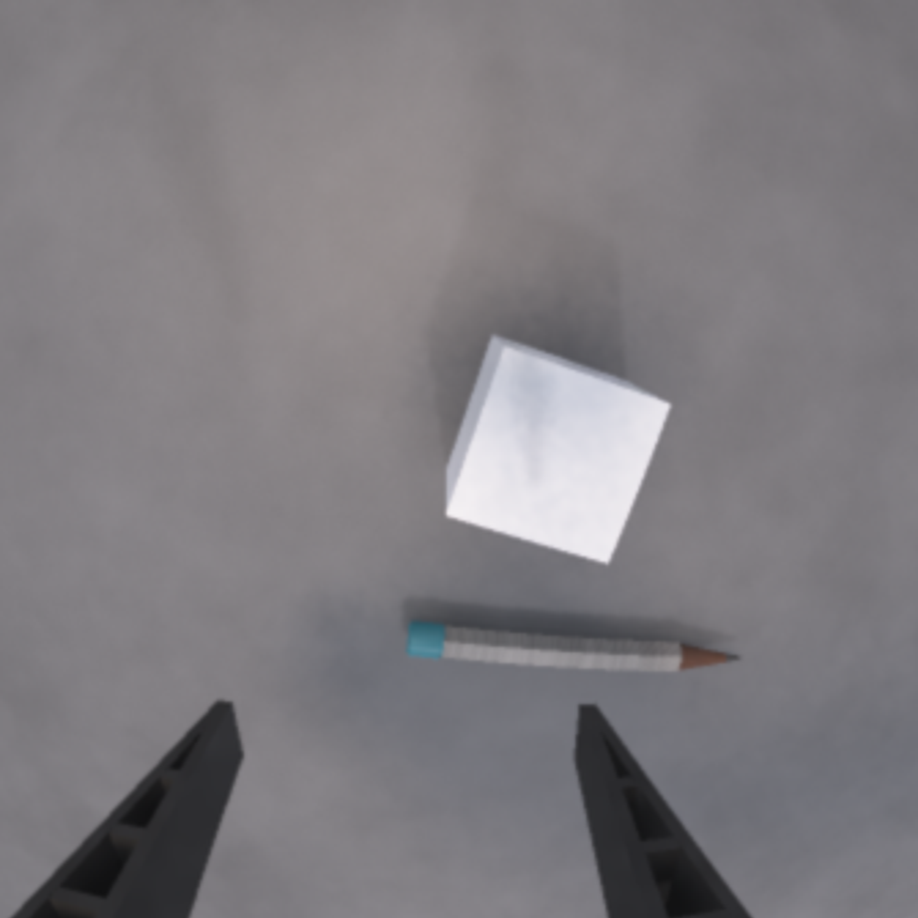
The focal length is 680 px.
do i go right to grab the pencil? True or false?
True.

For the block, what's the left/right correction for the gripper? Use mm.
31 millimeters to the right.

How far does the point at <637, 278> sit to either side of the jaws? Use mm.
61 millimeters to the right.

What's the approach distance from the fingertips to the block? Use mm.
Approx. 45 millimeters.

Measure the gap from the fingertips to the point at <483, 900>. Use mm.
Approx. 176 millimeters.

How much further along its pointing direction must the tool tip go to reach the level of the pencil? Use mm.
Approx. 73 millimeters.

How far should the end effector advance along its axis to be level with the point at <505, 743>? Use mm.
Approx. 82 millimeters.

